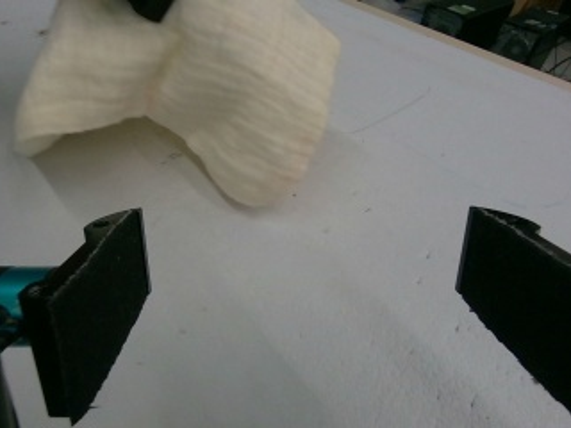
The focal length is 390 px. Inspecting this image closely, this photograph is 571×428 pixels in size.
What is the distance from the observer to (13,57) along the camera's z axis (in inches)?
12.62

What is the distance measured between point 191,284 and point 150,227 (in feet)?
0.145

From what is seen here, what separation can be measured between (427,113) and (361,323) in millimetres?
210

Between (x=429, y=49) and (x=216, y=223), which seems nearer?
(x=216, y=223)

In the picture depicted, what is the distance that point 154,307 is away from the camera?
0.567 ft

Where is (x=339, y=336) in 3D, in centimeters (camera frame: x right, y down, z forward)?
(2.4, 5.4, 17.4)

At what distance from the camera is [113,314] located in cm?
8.0

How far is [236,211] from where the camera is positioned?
0.220 m

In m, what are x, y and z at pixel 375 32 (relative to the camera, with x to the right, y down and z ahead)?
(0.099, -0.201, 0.435)

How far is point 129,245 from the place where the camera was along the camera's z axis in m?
0.089

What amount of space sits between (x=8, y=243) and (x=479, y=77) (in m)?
0.403

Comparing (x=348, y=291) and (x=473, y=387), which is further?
(x=348, y=291)

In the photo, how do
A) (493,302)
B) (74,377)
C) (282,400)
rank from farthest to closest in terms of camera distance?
(282,400), (493,302), (74,377)

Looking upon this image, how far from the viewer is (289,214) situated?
22.3 centimetres

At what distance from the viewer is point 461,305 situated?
19.3 cm

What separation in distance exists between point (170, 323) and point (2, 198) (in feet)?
0.423

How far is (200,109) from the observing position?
0.696 ft
